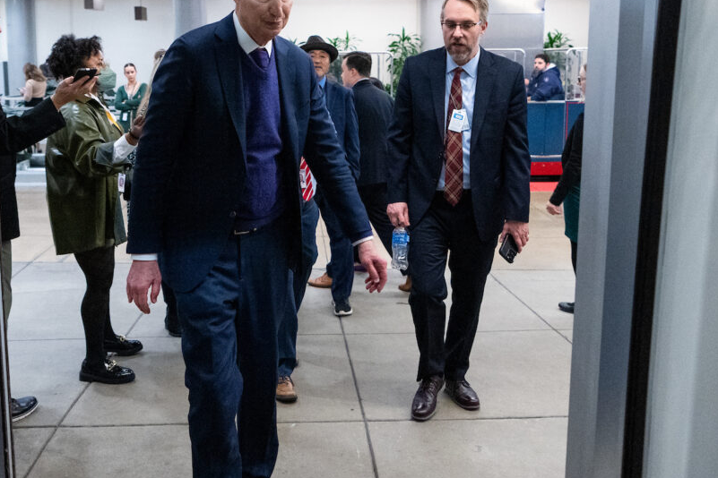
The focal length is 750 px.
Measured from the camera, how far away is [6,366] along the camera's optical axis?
196 cm

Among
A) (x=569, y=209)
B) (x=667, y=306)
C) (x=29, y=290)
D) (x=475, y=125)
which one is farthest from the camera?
(x=29, y=290)

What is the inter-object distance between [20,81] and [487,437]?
81.4 feet

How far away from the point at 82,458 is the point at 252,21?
2.36 meters

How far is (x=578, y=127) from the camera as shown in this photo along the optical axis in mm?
4863

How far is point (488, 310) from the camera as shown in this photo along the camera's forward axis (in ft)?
19.9

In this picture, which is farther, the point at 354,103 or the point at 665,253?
the point at 354,103

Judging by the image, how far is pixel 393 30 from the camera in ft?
76.4

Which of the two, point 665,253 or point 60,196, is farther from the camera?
point 60,196

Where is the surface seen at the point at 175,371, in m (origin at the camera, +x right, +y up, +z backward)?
(-1.16, -0.82, -4.67)

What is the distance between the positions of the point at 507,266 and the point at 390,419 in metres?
3.67

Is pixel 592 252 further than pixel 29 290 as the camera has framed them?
No

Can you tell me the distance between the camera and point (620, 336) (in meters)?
1.94

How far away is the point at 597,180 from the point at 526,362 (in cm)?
322

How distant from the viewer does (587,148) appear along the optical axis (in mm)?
2012

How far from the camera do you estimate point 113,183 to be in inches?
164

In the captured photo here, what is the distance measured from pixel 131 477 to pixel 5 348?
1.69 m

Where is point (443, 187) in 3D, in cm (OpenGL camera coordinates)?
(42, 27, -397)

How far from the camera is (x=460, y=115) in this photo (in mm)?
3927

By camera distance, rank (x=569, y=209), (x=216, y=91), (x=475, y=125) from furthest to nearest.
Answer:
(x=569, y=209)
(x=475, y=125)
(x=216, y=91)

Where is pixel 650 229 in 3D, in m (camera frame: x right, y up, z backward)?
(0.42, 0.02, -1.18)

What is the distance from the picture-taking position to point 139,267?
99.6 inches

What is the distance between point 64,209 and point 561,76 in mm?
12916
